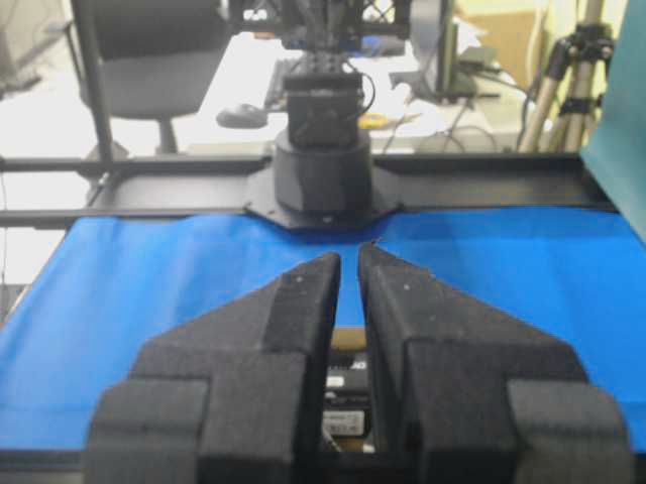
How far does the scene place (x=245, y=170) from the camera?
0.795 metres
